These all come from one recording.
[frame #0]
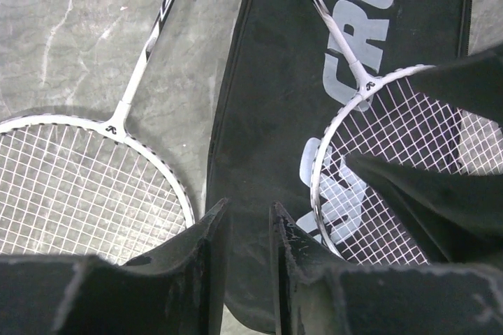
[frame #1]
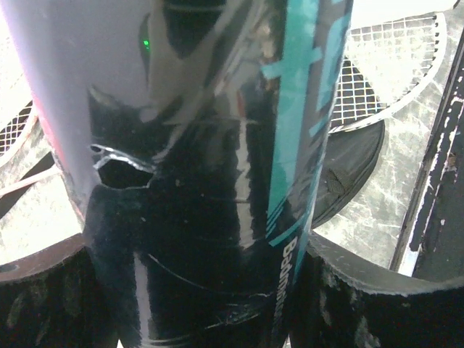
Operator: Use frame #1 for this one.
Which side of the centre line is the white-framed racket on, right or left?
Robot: Right.
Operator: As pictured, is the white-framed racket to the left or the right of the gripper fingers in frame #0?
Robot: Right.
